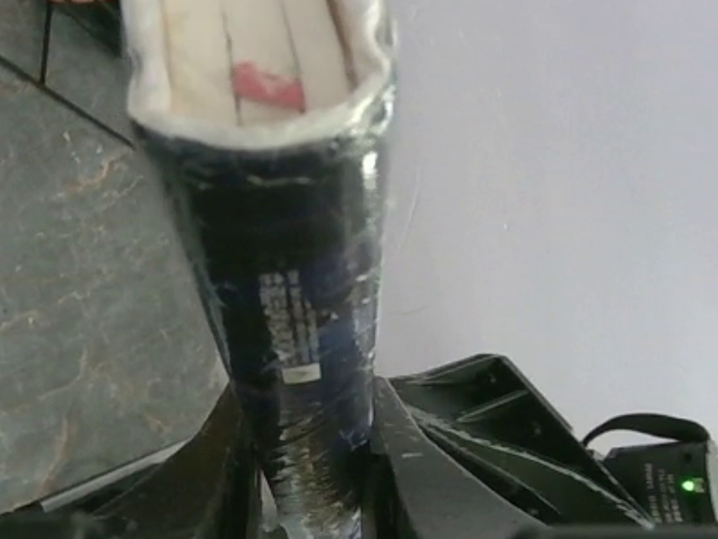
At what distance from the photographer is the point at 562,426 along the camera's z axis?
1.011ft

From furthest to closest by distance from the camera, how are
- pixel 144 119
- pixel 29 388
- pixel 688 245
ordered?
pixel 688 245
pixel 29 388
pixel 144 119

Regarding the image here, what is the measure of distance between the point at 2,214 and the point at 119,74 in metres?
0.243

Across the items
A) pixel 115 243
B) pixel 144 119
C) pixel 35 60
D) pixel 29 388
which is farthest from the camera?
pixel 115 243

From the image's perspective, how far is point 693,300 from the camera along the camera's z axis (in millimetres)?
767

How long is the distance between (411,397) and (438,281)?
1.853ft

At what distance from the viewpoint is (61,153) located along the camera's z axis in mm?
657

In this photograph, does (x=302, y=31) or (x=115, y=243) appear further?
(x=115, y=243)

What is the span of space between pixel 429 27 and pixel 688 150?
1.048 feet

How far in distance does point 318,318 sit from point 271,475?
0.146ft

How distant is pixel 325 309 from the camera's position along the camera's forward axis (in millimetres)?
76

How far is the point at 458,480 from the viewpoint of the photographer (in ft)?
0.296

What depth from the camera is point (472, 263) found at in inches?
32.92

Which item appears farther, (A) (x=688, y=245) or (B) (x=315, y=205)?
(A) (x=688, y=245)

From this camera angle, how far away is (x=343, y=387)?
92 millimetres

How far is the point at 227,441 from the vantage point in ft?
0.344

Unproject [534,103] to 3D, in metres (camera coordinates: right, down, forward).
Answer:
(0.196, -0.186, 0.813)

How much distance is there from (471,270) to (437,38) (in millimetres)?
275

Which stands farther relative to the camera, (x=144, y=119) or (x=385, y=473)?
(x=385, y=473)

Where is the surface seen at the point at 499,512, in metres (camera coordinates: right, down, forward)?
(0.016, 0.028, 0.079)

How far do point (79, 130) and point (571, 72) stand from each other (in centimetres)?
52.8

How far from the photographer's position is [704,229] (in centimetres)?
76.3

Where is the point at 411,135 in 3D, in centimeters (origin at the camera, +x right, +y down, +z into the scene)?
(6.2, -15.9, 85.5)
